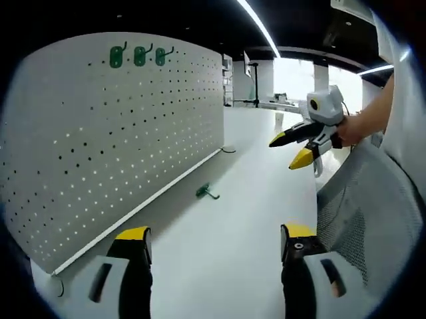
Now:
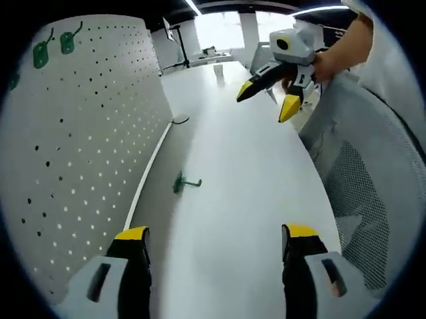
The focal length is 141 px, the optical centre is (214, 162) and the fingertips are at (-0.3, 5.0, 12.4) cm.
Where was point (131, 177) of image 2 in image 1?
[163, 176]
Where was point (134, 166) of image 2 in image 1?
[169, 170]
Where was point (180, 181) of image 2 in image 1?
[204, 190]
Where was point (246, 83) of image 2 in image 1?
[281, 133]
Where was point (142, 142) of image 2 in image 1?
[185, 155]
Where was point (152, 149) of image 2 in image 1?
[192, 164]
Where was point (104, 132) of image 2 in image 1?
[158, 135]
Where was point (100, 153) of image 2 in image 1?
[149, 146]
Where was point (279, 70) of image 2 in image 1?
[311, 128]
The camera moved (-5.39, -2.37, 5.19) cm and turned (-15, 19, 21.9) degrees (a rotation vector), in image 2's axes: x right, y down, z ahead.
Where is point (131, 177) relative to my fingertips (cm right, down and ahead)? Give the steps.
Same point in image 1: (163, 176)
Lens distortion: too large to triangulate
Estimated depth ≈ 23.7 cm
Right of the camera ≈ -16.0 cm
Down from the camera ≈ 2.8 cm
Offset = (right, down, depth) - fingertips = (-16.0, 2.8, 23.7) - (-0.3, 5.0, 12.4) = (-15.7, -2.2, 11.3) cm
Would the fingertips close on that exact spot? no
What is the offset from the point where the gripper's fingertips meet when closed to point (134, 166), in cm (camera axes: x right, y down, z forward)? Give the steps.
Same point in image 1: (169, 170)
Lens distortion: too large to triangulate
Estimated depth ≈ 24.8 cm
Right of the camera ≈ -16.0 cm
Down from the camera ≈ 0.8 cm
Offset = (right, down, depth) - fingertips = (-16.0, 0.8, 24.8) - (-0.3, 5.0, 12.4) = (-15.7, -4.2, 12.4) cm
Would the fingertips close on that exact spot? no
